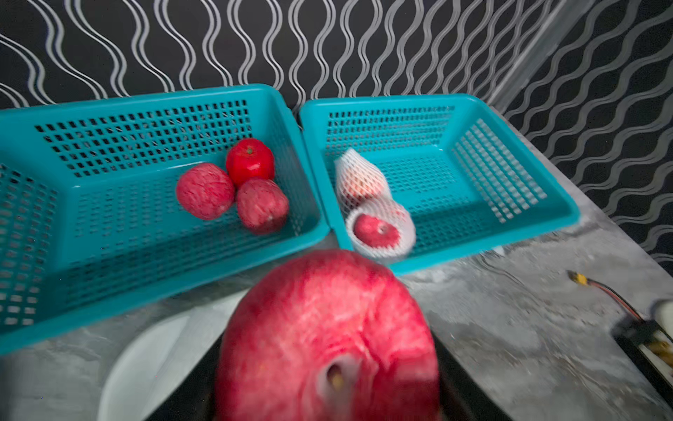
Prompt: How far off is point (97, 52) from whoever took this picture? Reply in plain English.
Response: Around 27.8 cm.

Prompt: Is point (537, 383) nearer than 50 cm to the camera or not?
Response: yes

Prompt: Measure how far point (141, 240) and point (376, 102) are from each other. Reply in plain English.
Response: Around 38.6 cm.

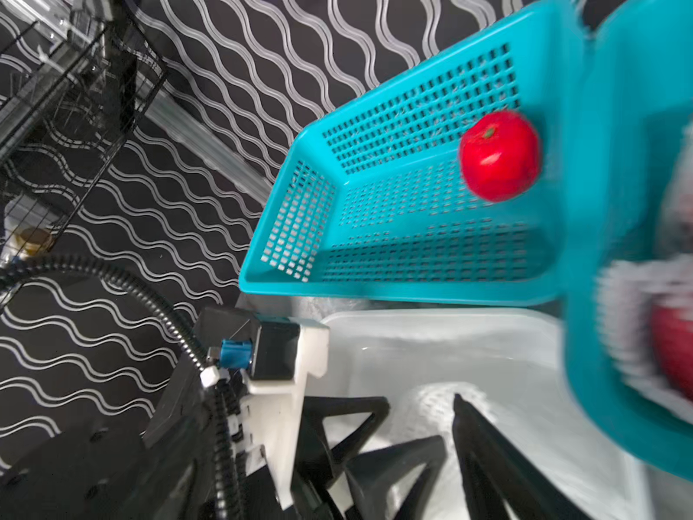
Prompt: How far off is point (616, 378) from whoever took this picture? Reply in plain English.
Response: Around 12.7 cm.

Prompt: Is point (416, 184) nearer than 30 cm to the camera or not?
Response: no

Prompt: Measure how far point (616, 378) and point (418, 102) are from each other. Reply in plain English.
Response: Around 32.4 cm.

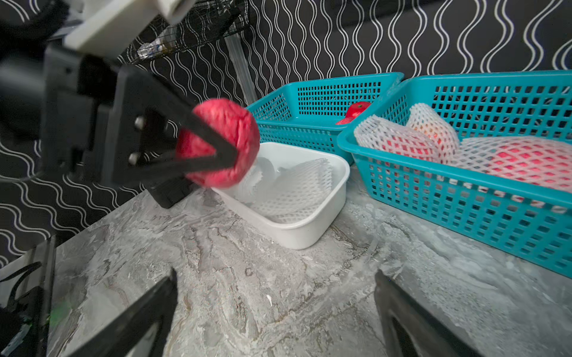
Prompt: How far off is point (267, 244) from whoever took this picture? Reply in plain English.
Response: Around 31.5 cm.

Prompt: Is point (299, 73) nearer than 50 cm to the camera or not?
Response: no

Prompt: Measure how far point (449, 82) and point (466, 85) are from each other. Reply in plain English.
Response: Around 2.4 cm.

